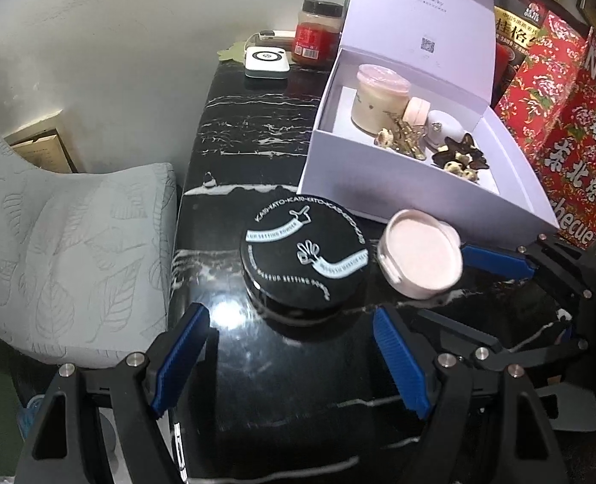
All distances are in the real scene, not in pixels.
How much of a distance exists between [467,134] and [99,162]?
31.53 inches

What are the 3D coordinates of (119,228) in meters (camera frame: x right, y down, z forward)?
(-0.373, -0.026, 0.458)

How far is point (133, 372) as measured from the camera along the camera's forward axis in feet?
0.21

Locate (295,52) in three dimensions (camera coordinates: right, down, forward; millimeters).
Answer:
(-2, -287, 321)

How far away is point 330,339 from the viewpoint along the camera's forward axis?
13.6 centimetres

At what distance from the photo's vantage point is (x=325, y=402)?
0.12 meters

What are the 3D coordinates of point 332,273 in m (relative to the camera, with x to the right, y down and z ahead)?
(0.016, 0.015, 0.122)

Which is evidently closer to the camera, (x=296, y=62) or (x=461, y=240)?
(x=461, y=240)

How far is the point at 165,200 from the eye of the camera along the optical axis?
0.53m

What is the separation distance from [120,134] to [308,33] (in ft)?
1.65

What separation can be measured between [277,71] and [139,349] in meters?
0.47

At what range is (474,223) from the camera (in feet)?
0.53

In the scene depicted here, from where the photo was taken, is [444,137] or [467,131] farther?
[467,131]

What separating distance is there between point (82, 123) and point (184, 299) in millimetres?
646

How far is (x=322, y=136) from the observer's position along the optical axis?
13.8 centimetres

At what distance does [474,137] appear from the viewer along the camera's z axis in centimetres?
29.1

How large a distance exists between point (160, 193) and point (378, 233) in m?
0.52

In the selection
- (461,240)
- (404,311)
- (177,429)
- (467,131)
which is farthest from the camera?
(467,131)

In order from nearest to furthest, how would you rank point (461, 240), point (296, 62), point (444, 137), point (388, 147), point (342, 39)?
point (461, 240) → point (388, 147) → point (444, 137) → point (342, 39) → point (296, 62)

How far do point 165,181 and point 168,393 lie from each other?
595 millimetres

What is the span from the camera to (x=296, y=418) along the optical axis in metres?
0.11

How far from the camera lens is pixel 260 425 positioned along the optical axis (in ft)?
0.35

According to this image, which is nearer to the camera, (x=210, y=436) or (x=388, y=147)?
(x=210, y=436)
